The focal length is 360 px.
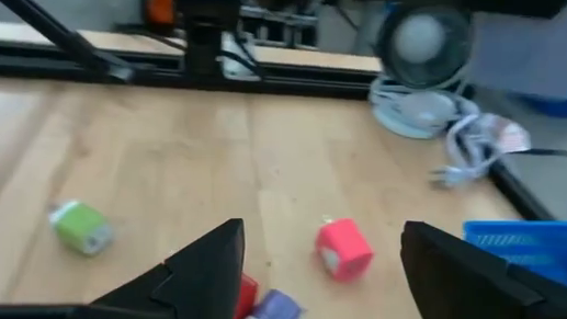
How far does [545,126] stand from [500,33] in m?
2.975

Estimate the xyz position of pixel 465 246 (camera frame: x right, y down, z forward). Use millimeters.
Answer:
(43, 20, 82)

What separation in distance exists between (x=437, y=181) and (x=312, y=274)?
0.222 metres

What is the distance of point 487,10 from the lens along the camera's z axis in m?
0.149

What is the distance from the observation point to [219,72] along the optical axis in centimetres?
51.6

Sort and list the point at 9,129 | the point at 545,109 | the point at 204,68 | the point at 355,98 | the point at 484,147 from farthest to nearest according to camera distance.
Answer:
1. the point at 545,109
2. the point at 355,98
3. the point at 204,68
4. the point at 484,147
5. the point at 9,129

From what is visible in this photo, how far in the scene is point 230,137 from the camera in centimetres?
44.2

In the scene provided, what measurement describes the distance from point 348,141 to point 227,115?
16.4cm

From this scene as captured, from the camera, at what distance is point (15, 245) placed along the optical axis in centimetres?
28.2

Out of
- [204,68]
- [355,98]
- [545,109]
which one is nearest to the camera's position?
[204,68]

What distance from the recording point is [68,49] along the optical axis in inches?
18.00

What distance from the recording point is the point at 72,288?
0.261 meters

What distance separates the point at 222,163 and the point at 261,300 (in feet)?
0.610

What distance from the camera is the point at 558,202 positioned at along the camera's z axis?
183.1cm

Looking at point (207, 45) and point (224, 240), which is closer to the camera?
point (224, 240)

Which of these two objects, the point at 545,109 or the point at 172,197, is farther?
the point at 545,109

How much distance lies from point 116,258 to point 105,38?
0.426 m

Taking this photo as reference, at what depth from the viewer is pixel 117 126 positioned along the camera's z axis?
16.64 inches

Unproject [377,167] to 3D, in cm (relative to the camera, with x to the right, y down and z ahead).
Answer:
(11.6, 1.0, 43.8)

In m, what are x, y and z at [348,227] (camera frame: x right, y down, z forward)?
(0.056, 0.059, 0.305)

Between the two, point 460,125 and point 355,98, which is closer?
point 460,125

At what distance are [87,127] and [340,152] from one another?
0.996 feet

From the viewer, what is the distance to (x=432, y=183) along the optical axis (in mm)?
428
